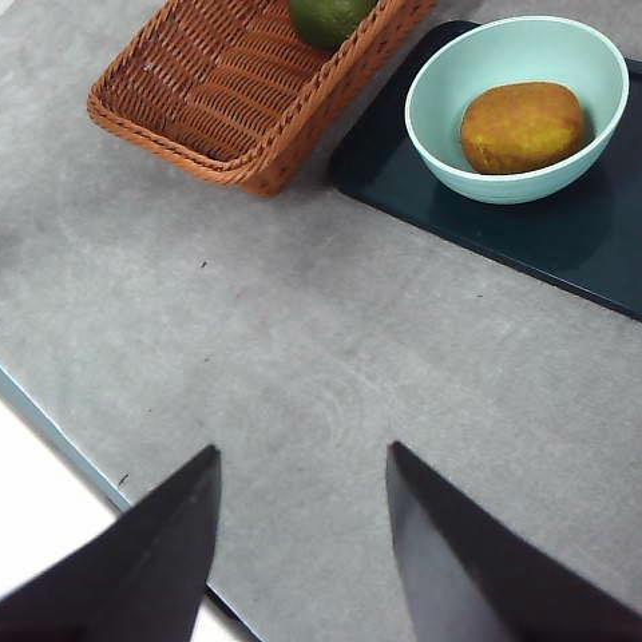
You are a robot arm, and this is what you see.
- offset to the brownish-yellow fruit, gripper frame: Right by 0.126 m / up by 0.049 m / forward by 0.260 m
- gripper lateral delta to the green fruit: Right by 0.017 m
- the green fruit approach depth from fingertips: 0.382 m
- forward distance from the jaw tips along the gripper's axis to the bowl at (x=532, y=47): 0.306 m
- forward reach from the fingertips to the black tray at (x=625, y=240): 0.231 m
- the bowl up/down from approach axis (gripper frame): Up by 0.093 m
